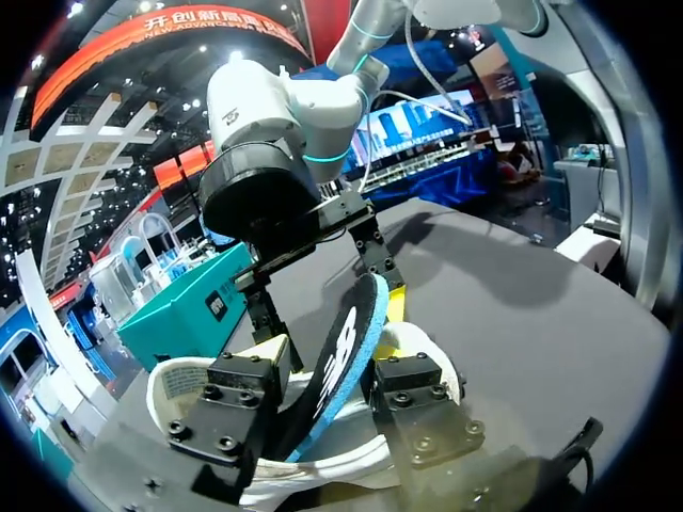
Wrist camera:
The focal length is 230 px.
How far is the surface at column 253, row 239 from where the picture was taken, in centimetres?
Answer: 16.8 cm.
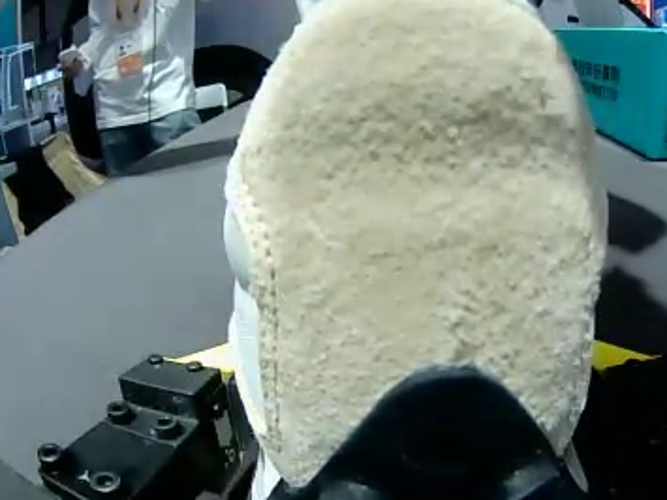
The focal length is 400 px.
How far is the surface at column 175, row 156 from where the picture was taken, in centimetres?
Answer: 48.6 cm.
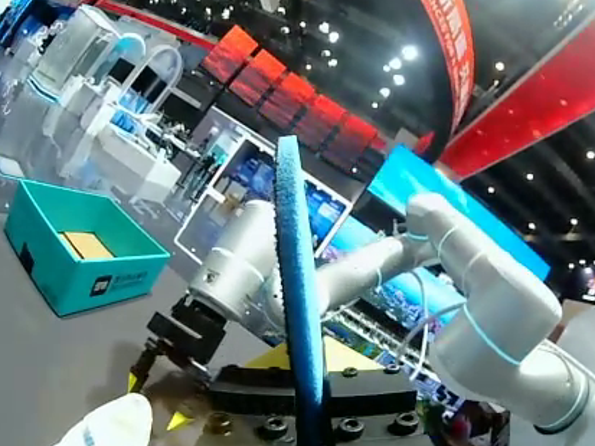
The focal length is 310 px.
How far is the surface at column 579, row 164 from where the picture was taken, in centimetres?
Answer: 396.6 cm.
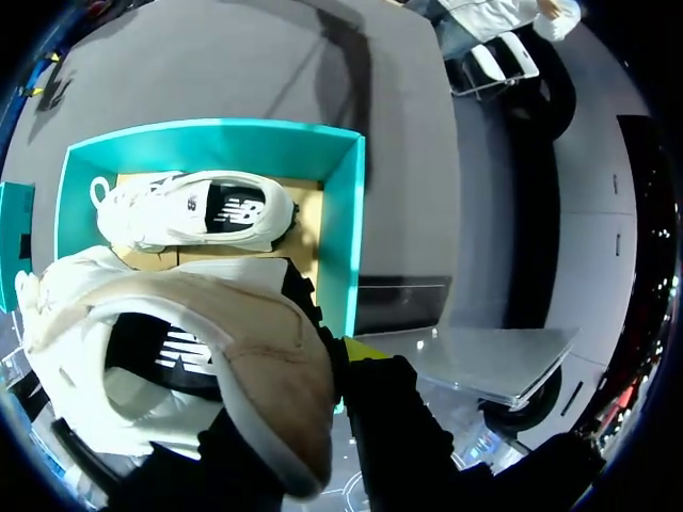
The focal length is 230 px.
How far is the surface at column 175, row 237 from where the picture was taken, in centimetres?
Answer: 19.6 cm.
